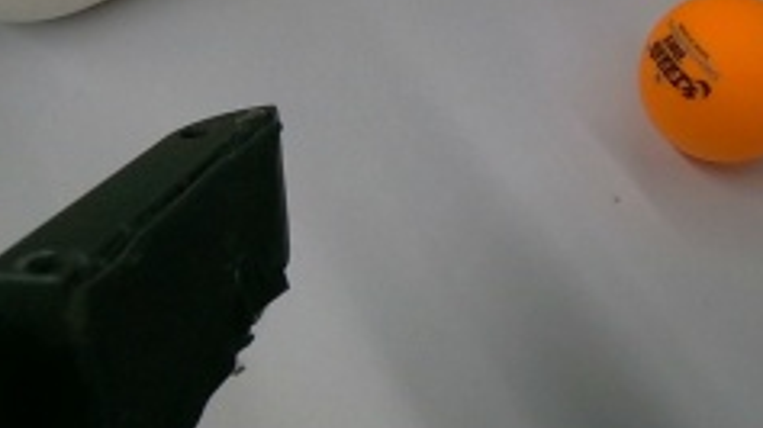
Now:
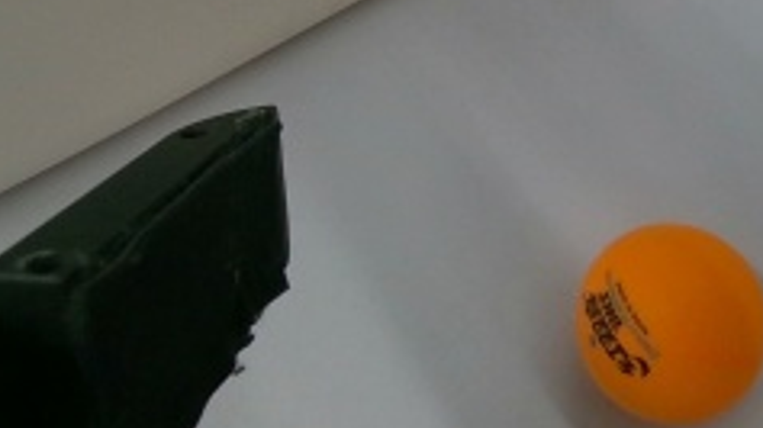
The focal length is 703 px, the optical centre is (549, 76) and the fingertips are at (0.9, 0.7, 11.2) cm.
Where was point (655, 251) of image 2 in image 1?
[716, 6]
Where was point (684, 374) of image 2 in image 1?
[741, 97]
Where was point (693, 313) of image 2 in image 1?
[751, 47]
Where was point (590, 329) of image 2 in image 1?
[655, 69]
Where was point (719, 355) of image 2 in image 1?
out of view
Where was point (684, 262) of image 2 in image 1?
[742, 14]
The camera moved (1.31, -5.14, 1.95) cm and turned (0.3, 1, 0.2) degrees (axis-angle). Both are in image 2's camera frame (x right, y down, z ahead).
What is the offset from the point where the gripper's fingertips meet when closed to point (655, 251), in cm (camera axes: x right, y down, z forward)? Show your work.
Match in image 1: (716, 6)
Lens distortion: small
Without the rotation = (716, 6) rotated by (-0.3, -1, -0.2) degrees = (703, 9)
Disparity in y = 9 − 251 = -242 px
Pixels from centre = 9 − 76 = -67 px
Depth = (focal length × move down − pixels from centre × move ahead) / disparity = (703 × (-5.14) − (-67) × 1.95) / (-242) = (-3613.42 − (-130.65)) / (-242) = -3482.77 / (-242) = 14.4 cm
Right of the camera = (x − centre x) × depth / focal length = (655 − 549) × 14.4 / 703 = 2.2 cm
Down from the camera = (y − centre y) × depth / focal length = (251 − 76) × 14.4 / 703 = 3.6 cm
From the fingertips = (right, down, depth) − fingertips = (2.2, 3.6, 14.4) − (0.9, 0.7, 11.2) = (1.3, 2.9, 3.2) cm
Between the fingers? no
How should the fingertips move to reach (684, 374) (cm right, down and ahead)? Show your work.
Match in image 1: (741, 97)
Lens distortion: small
Without the rotation = (741, 97) rotated by (-0.3, -1, -0.2) degrees = (728, 100)
Disparity in y = 100 − 374 = -274 px
Pixels from centre = 100 − 76 = 24 px
Depth = (focal length × move down − pixels from centre × move ahead) / disparity = (703 × (-5.14) − 24 × 1.95) / (-274) = (-3613.42 − 46.8) / (-274) = -3660.22 / (-274) = 13.4 cm
Right of the camera = (x − centre x) × depth / focal length = (684 − 549) × 13.4 / 703 = 2.6 cm
Down from the camera = (y − centre y) × depth / focal length = (374 − 76) × 13.4 / 703 = 5.7 cm
From the fingertips = (right, down, depth) − fingertips = (2.6, 5.7, 13.4) − (0.9, 0.7, 11.2) = (1.7, 5.0, 2.2) cm
Between the fingers? no
